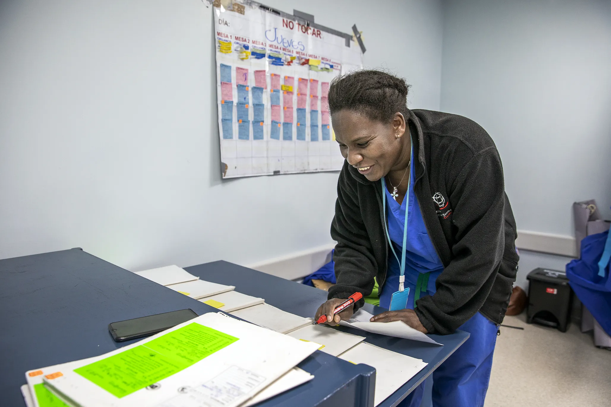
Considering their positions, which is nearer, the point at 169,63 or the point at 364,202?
the point at 364,202

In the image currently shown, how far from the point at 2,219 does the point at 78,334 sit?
0.87 metres

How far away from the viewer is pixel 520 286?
3.31 m

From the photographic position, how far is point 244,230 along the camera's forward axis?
2.12 meters

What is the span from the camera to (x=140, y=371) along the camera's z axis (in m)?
0.60

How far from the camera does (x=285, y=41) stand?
7.16 feet

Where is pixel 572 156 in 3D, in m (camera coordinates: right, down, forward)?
(1.99, -0.35, 3.06)

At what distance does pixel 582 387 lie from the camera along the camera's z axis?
2178 mm

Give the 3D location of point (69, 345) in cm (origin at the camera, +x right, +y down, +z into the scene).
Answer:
(-41, 25, 71)

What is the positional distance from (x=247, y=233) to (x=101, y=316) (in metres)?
1.31

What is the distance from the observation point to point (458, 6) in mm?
3510

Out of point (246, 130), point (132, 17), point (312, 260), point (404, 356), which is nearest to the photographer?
point (404, 356)

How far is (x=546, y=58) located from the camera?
311 cm

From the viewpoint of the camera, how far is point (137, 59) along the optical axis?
1.64 meters

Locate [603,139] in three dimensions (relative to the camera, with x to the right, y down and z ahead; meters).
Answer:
(2.12, -0.46, 2.93)

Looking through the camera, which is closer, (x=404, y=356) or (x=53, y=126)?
(x=404, y=356)

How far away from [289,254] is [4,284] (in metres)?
1.51

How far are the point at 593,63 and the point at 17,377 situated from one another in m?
3.62

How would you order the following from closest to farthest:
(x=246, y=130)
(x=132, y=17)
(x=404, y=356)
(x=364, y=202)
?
1. (x=404, y=356)
2. (x=364, y=202)
3. (x=132, y=17)
4. (x=246, y=130)

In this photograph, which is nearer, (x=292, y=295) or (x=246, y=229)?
(x=292, y=295)

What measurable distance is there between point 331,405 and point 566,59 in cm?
336

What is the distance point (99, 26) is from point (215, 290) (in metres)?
1.07

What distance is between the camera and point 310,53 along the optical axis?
2.34m
